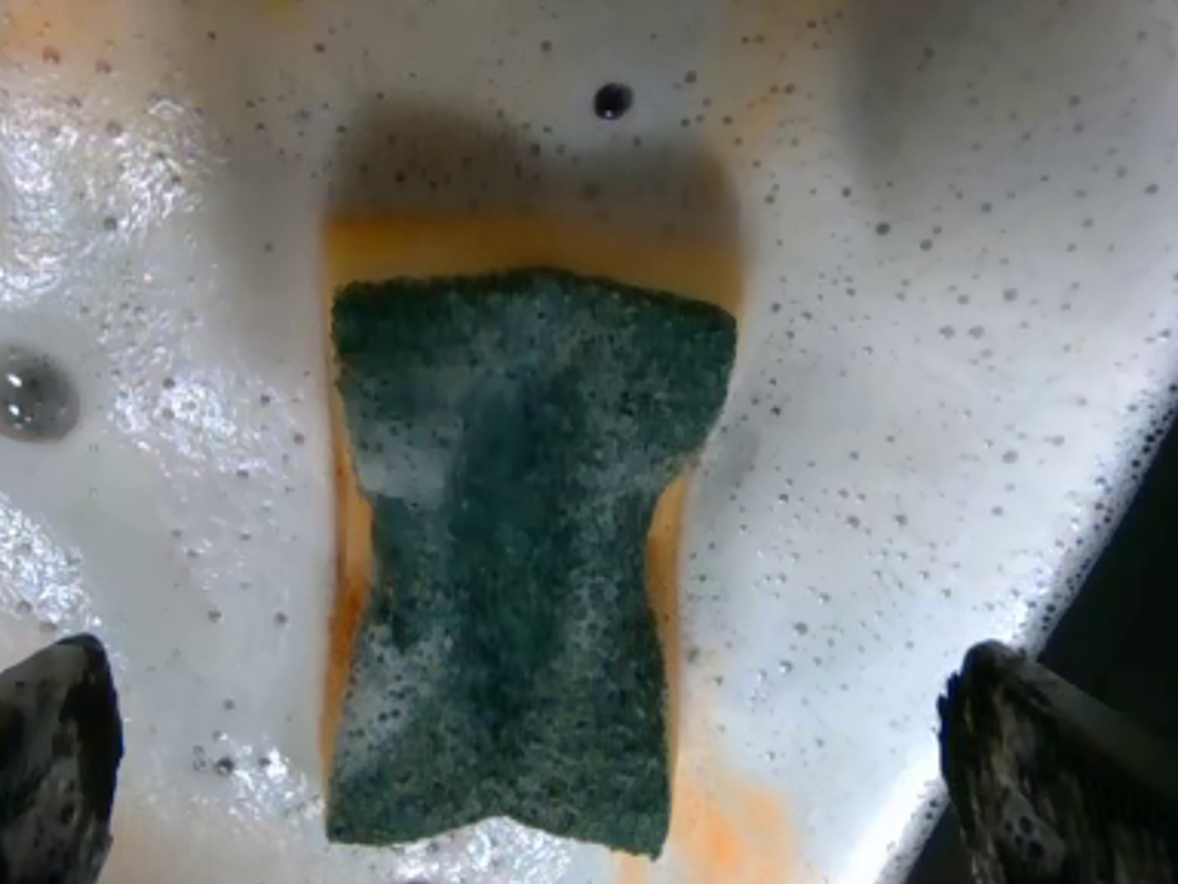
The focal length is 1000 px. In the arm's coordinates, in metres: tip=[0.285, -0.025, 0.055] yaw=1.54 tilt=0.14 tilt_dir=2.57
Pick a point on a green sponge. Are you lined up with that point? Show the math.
Green sponge: at (526, 554)
Going straight down, the gripper lands at: (504, 506)
Error right in the image ≈ 0.002 m
Error up in the image ≈ -0.007 m
Image right, in the arm's axes = (cos(yaw), sin(yaw)) = (cos(1.54), sin(1.54)) = (0.031, 1.000)
Image up, in the arm's axes = (-sin(yaw), cos(yaw)) = (-1.000, 0.031)
Move = error right × image right + error up × image up = 0.002 × (0.031, 1.000) + (-0.007) × (-1.000, 0.031) = (0.007, 0.002) m
Goal = tip + move = (0.285, -0.025) + (0.007, 0.002) = (0.292, -0.023) m
Distance to move = √(0.007² + 0.002²) = 0.007 m
Lined up (within 0.02 m)? 0.007 < 0.02, so yes
